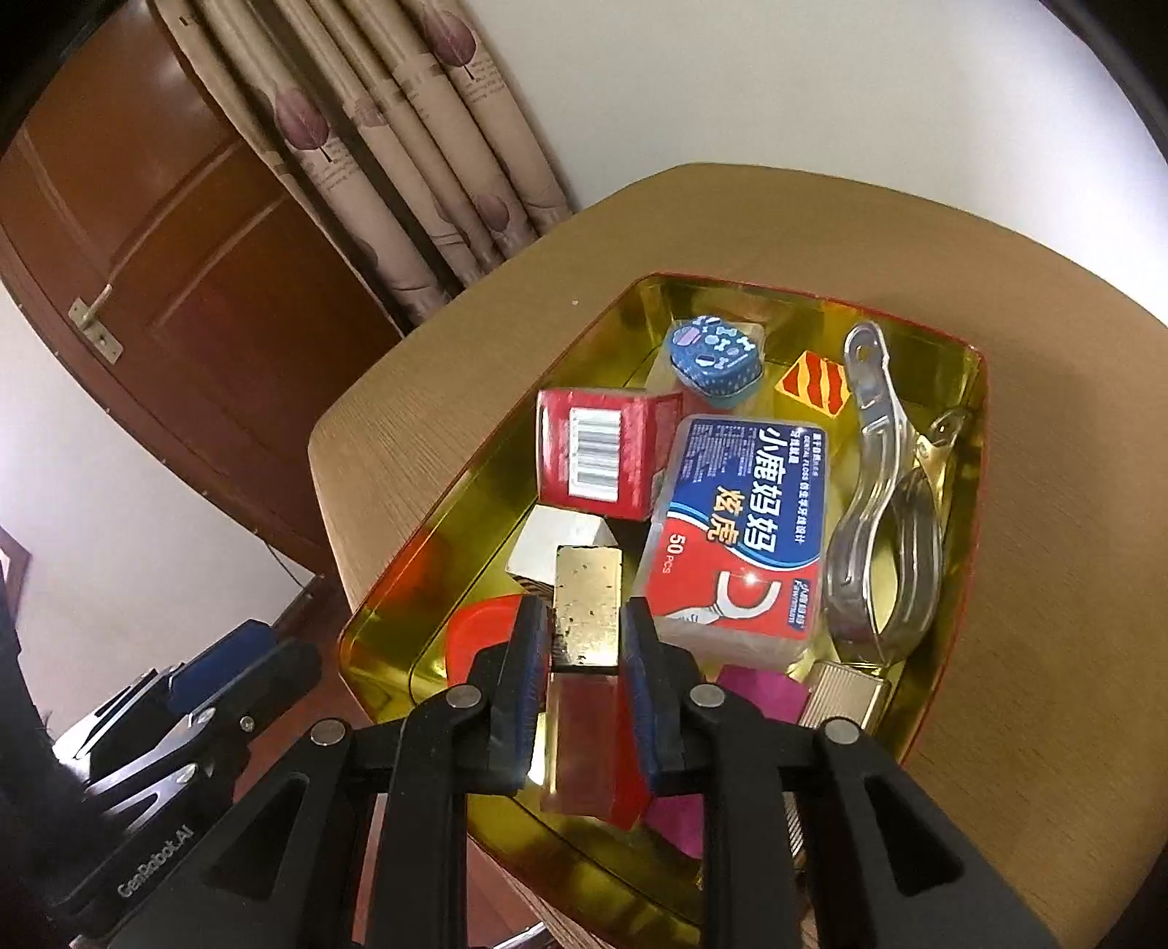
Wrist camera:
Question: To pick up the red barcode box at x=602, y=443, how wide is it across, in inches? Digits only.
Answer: 2.2

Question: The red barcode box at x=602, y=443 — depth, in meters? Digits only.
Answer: 0.178

